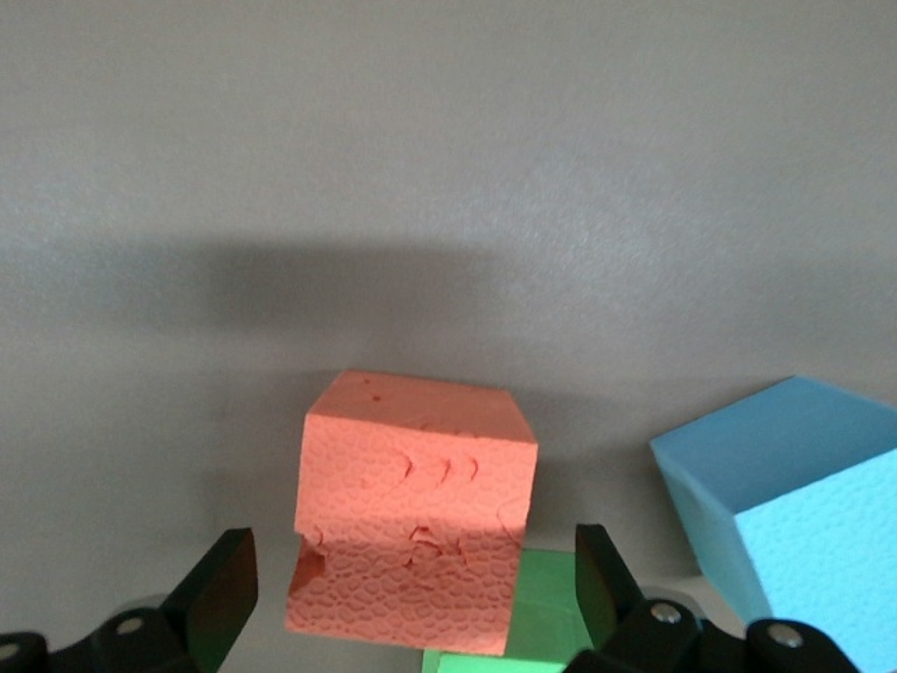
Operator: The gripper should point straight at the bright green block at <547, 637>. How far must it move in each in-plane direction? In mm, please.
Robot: right 38; down 26
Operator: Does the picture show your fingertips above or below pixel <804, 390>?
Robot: below
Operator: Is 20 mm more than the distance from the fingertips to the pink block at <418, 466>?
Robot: no
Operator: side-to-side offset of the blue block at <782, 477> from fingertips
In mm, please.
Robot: right 102
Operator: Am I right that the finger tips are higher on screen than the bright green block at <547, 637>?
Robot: yes
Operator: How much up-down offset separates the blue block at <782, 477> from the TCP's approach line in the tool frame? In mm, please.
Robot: up 23
